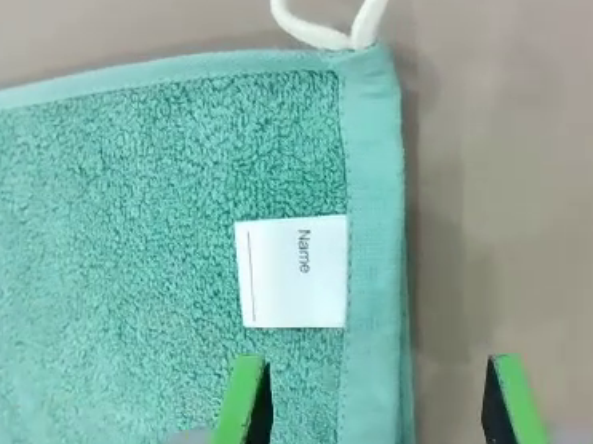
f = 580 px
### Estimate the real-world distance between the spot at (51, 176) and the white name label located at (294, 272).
Close to 10 cm.

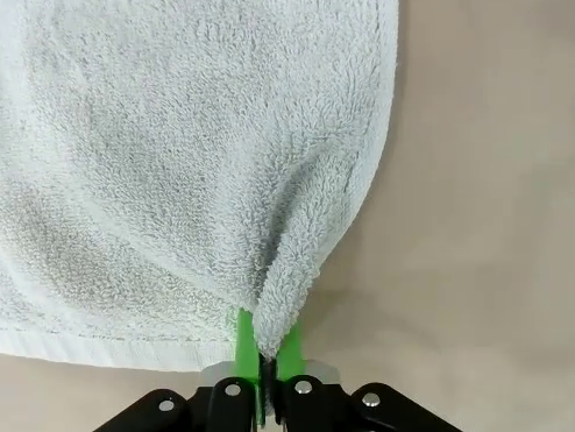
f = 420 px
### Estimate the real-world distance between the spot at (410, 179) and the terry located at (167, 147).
Close to 8 cm.

